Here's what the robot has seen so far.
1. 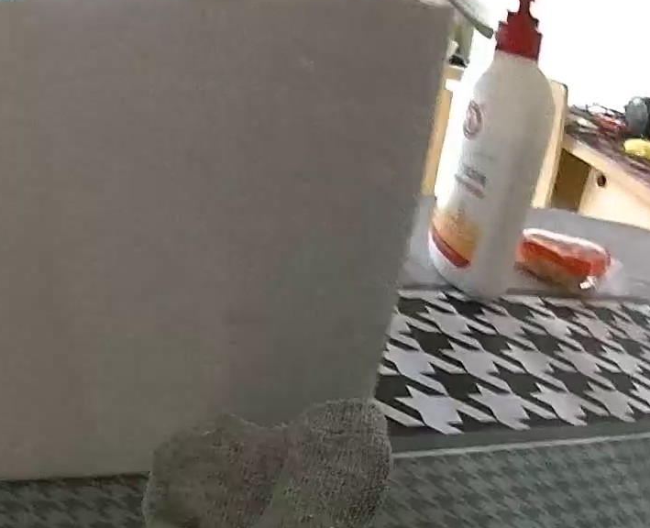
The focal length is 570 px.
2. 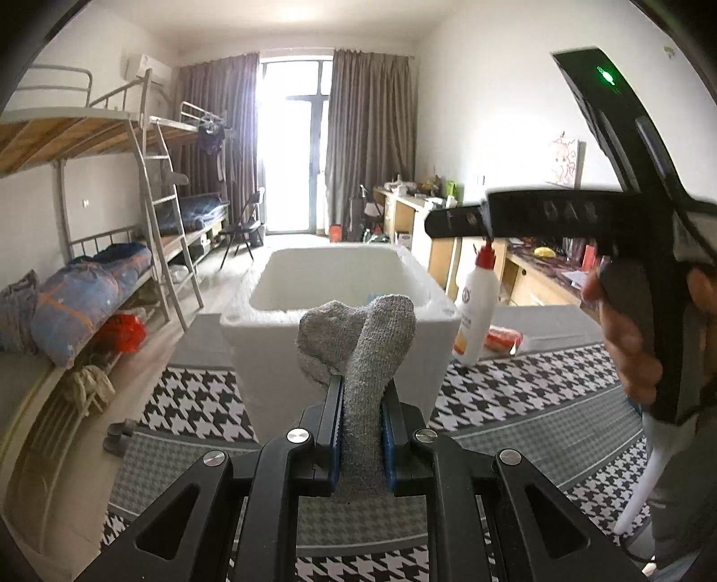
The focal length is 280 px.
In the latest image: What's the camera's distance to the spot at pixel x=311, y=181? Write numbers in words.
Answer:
three hundred forty centimetres
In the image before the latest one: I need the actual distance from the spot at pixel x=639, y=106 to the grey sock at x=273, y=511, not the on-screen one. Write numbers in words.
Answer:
one hundred forty-four centimetres
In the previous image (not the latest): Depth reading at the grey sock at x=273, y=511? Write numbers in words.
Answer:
ten centimetres
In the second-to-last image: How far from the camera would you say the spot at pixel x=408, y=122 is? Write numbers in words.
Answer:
fourteen centimetres
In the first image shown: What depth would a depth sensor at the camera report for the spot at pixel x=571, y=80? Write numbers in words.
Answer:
one hundred seventy-six centimetres
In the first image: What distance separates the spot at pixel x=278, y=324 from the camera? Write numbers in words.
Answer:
seventeen centimetres
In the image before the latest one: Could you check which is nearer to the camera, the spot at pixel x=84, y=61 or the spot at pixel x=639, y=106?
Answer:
the spot at pixel x=84, y=61
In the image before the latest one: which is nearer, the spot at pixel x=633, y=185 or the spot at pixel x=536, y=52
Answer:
the spot at pixel x=536, y=52
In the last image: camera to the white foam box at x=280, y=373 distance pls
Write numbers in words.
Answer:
nineteen centimetres
